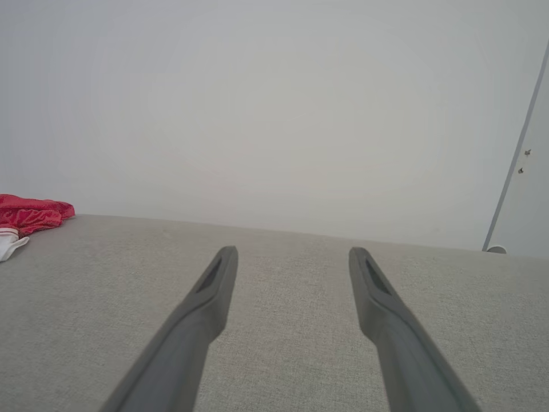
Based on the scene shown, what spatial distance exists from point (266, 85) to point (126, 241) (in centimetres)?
37.4

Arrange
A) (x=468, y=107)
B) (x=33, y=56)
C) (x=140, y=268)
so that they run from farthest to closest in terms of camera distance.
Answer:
(x=33, y=56) → (x=468, y=107) → (x=140, y=268)

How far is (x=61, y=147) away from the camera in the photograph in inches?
28.42

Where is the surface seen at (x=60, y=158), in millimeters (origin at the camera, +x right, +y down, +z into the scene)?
(-543, -120, 738)

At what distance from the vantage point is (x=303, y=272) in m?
0.36

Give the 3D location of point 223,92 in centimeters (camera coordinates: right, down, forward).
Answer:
(-10.1, -22.7, 57.3)

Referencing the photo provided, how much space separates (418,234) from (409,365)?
60.3 centimetres

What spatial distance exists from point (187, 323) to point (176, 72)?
1.996ft

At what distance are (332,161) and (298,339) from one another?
39.0cm

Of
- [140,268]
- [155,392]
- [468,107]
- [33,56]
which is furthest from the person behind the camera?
[33,56]

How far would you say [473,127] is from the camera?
1.617ft

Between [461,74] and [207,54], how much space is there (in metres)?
0.47

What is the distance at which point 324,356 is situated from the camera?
0.25 metres

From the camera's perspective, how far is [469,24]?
0.44 m

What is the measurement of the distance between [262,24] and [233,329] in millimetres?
503

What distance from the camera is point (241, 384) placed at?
9.25 inches

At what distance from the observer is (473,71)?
18.12 inches

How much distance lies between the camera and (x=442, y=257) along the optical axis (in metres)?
0.40

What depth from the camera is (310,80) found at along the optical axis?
52.8 cm

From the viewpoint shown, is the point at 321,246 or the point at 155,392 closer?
the point at 155,392

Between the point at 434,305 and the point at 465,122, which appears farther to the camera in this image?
the point at 465,122

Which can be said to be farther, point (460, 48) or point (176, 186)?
point (176, 186)

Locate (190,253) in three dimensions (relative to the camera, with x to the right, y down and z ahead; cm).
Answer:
(-12.2, 6.9, 42.2)
